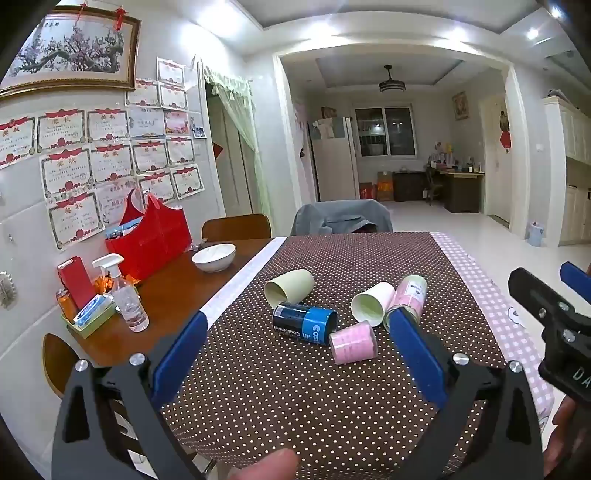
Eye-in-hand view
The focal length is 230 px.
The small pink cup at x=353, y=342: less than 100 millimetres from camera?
No.
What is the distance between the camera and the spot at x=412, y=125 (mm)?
It's roughly 3975 millimetres from the lens.
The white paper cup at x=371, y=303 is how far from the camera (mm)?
It's 416 millimetres away.
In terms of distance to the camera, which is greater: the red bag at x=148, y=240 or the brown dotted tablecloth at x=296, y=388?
It would be the red bag.
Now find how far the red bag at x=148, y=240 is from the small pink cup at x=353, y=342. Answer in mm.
It's about 868 millimetres.
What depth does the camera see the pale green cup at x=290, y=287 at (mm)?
Estimated at 480 millimetres.
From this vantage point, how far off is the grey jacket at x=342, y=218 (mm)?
About 1126 millimetres.
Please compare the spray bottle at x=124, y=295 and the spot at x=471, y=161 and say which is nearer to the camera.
The spray bottle at x=124, y=295 is closer to the camera.
